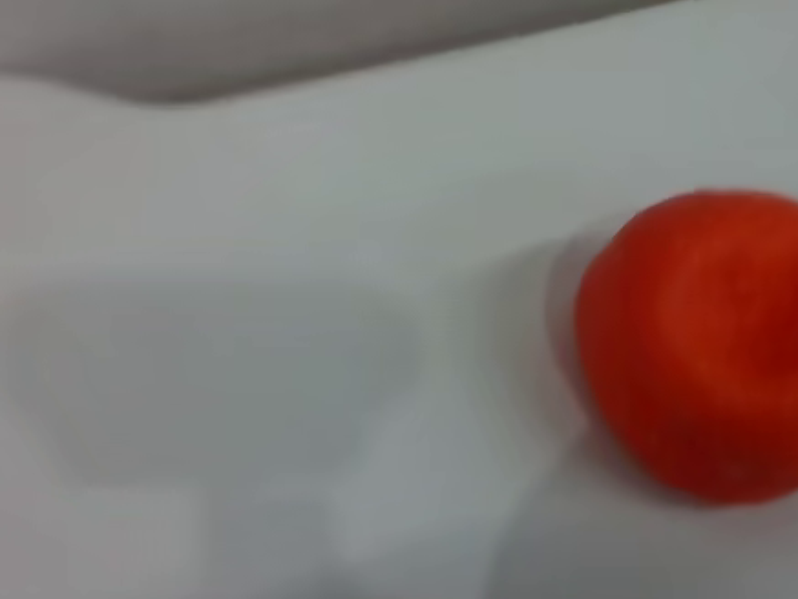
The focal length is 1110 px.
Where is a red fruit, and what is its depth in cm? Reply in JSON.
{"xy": [738, 313], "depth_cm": 27.0}
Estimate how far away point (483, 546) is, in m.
0.284
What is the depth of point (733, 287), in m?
0.271
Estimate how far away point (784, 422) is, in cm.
25.9
